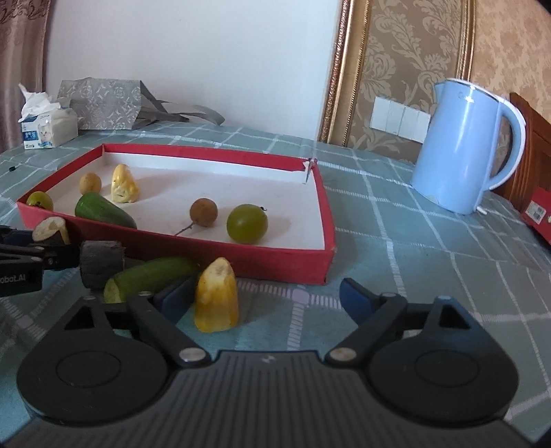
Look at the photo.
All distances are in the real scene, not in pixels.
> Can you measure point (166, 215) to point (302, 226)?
Roughly 13.9 centimetres
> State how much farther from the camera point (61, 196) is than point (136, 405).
Roughly 20.8 centimetres
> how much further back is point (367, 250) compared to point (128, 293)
Roughly 11.9 centimetres
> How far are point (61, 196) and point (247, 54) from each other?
Roughly 65.6 centimetres
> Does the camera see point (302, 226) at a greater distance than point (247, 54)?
Nope
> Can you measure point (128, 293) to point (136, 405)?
Roughly 10.6 centimetres
